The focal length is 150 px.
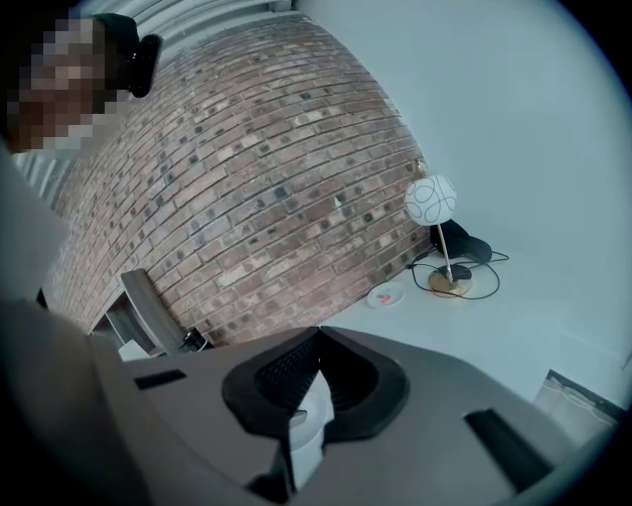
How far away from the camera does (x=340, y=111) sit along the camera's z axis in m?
0.504

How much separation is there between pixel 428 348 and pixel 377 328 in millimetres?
169

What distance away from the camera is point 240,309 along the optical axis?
54.2 centimetres

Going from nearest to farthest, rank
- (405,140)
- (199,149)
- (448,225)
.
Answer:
(199,149) < (448,225) < (405,140)

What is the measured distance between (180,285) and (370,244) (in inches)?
31.04

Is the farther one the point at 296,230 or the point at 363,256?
the point at 363,256

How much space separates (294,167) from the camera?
0.510 meters

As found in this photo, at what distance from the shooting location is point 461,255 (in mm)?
480

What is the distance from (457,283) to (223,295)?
2.687 ft

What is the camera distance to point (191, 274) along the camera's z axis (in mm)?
493

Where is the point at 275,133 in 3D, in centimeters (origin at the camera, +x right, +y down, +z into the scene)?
(-15.5, -44.9, 47.9)

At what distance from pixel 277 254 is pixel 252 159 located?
0.359m

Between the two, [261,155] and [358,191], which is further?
[358,191]

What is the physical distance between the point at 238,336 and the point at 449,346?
715 mm

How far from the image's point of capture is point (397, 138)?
0.561 m

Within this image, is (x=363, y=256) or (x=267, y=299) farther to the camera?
(x=363, y=256)

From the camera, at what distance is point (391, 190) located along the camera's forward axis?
0.586 metres

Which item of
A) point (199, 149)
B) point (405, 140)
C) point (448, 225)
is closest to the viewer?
point (199, 149)

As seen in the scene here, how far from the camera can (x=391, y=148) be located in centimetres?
56.3

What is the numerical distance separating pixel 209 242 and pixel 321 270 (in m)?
0.429

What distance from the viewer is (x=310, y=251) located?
0.560m

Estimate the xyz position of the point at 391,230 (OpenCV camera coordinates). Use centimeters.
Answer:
(32.5, -9.7, 60.8)

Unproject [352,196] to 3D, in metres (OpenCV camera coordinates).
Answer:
(0.142, -0.220, 0.560)
